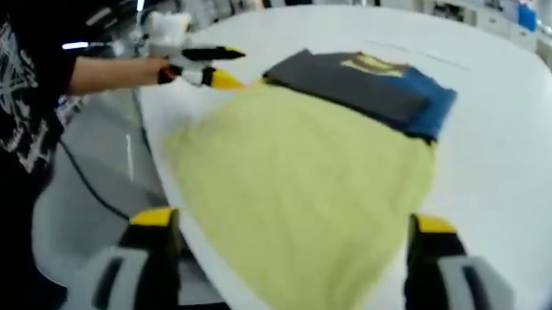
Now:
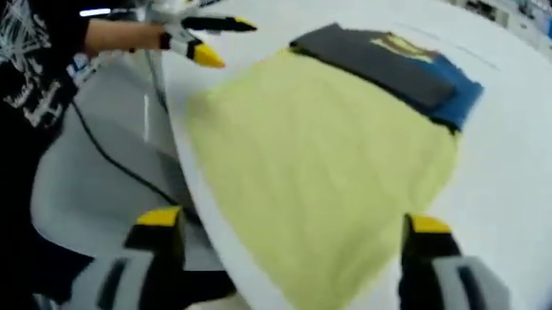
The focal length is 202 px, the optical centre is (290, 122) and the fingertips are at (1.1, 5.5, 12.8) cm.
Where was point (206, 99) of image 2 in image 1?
[188, 135]
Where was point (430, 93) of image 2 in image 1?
[401, 108]
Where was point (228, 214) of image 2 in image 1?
[218, 246]
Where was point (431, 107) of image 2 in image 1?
[405, 122]
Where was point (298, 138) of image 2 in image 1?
[277, 169]
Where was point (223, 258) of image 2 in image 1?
[218, 286]
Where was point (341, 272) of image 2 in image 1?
[335, 291]
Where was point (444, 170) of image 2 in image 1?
[423, 182]
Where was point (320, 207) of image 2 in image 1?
[306, 233]
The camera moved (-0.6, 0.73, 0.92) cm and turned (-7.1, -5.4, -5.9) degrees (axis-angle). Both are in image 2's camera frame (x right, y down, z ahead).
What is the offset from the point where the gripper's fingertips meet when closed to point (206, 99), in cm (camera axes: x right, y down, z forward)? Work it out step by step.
Match in image 1: (188, 135)
Lens distortion: small
With the camera's turn undone = (188, 135) rotated by (7.1, 5.4, 5.9) degrees = (211, 101)
Parallax in x = 211 - 206 = 5 px, too small to triangulate
Depth ~ 32.3 cm
Right of the camera ~ -14.4 cm
Down from the camera ~ -4.0 cm
Offset = (right, down, depth) - fingertips = (-14.4, -4.0, 32.3) - (1.1, 5.5, 12.8) = (-15.5, -9.5, 19.5) cm
Between the fingers? no
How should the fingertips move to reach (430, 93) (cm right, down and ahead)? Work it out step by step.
Match in image 1: (401, 108)
Lens distortion: too large to triangulate
Depth ~ 22.6 cm
Right of the camera ~ 19.1 cm
Down from the camera ~ -4.0 cm
Offset = (right, down, depth) - fingertips = (19.1, -4.0, 22.6) - (1.1, 5.5, 12.8) = (18.0, -9.5, 9.8) cm
Between the fingers? no
